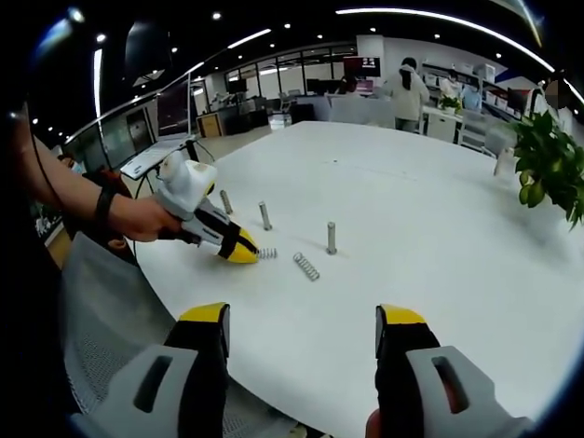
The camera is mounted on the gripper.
The depth of the loose spring seen at <307, 266> is 29 centimetres.
The loose spring seen at <307, 266> and the surface at <377, 189> are 28 centimetres apart.
Between the surface at <270, 138> and the surface at <310, 178>, the one more in the foreground is the surface at <310, 178>.
The estimated depth of the surface at <359, 134> from the camera is 83 centimetres.
In this image, the depth of the surface at <159, 228> is roughly 23 centimetres.
The real-world distance between the surface at <270, 138> and the surface at <288, 374> is approximately 96 centimetres.
From the viewpoint of this photo, the surface at <433, 324> is 18 centimetres away.
From the lens, the surface at <288, 374> is about 17 centimetres away.
